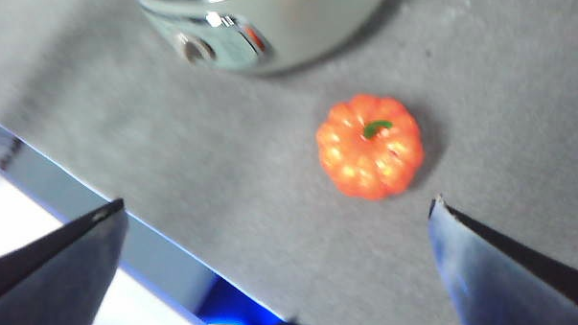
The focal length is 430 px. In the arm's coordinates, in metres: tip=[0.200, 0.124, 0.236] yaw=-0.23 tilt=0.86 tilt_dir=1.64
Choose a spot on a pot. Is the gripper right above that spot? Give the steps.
Pot: at (283, 4)
Where the gripper would land: (372, 282)
Offset right in the picture ≈ -0.035 m
Offset up in the picture ≈ 0.186 m
Picture right, in the arm's axes = (cos(yaw), sin(yaw)) = (cos(-0.23), sin(-0.23)) = (0.974, -0.228)
Picture up, in the arm's axes = (-sin(yaw), cos(yaw)) = (0.228, 0.974)
Move = offset right × picture right + offset up × picture up = -0.035 × (0.974, -0.228) + 0.186 × (0.228, 0.974) = (0.008, 0.189) m
Goal = tip + move = (0.200, 0.124) + (0.008, 0.189) = (0.208, 0.313) m
Distance to move = √(0.008² + 0.189²) = 0.189 m
Lined up (within 0.02 m)? 0.189 ≥ 0.02, so no
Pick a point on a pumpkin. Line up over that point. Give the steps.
Pumpkin: at (370, 148)
Where the gripper would land: (372, 282)
Offset right in the picture ≈ 0.013 m
Offset up in the picture ≈ 0.087 m
Picture right, in the arm's axes = (cos(yaw), sin(yaw)) = (cos(-0.23), sin(-0.23)) = (0.974, -0.228)
Picture up, in the arm's axes = (-sin(yaw), cos(yaw)) = (0.228, 0.974)
Move = offset right × picture right + offset up × picture up = 0.013 × (0.974, -0.228) + 0.087 × (0.228, 0.974) = (0.032, 0.082) m
Goal = tip + move = (0.200, 0.124) + (0.032, 0.082) = (0.232, 0.206) m
Distance to move = √(0.032² + 0.082²) = 0.088 m
Lined up to begin with (within 0.02 m)? 0.088 ≥ 0.02, so no
